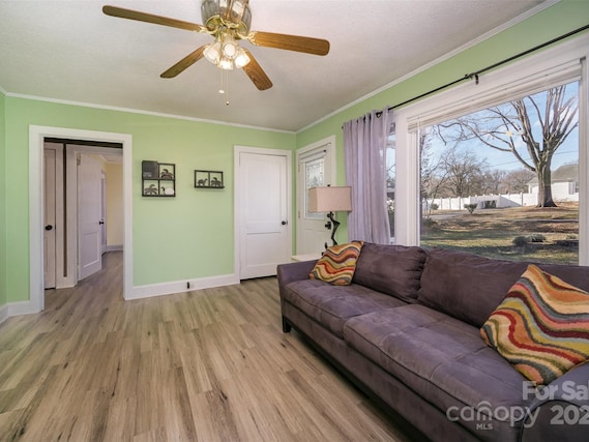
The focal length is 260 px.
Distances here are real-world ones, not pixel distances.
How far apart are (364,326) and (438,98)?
206 centimetres

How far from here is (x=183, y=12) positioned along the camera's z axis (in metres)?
1.75

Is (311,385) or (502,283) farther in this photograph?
(311,385)

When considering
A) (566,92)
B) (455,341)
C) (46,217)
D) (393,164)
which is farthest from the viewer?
(46,217)

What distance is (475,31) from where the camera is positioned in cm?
195

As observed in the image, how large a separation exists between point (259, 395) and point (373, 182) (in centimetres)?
215

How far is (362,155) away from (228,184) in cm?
215

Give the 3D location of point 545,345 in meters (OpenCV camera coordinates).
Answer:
(1.04, 0.51, 1.07)

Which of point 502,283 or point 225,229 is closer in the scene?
point 502,283

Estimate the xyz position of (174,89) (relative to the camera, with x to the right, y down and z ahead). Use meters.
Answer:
(-1.31, -1.44, 2.89)

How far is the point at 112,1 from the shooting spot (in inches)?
65.3

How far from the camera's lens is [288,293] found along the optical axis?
2.38 metres

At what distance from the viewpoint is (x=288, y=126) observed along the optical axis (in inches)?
168

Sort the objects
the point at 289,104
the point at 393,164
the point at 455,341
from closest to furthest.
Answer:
the point at 455,341 < the point at 393,164 < the point at 289,104

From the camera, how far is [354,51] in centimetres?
219

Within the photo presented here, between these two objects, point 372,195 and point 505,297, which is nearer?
point 505,297

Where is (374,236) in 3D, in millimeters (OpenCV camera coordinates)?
(854, 166, 2790)

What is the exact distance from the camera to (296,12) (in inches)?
68.9

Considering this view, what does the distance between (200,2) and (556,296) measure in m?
2.53

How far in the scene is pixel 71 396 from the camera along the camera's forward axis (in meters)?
1.68

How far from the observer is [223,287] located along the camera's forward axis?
13.1 feet

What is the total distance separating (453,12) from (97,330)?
3992 mm

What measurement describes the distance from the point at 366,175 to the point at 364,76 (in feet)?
3.23
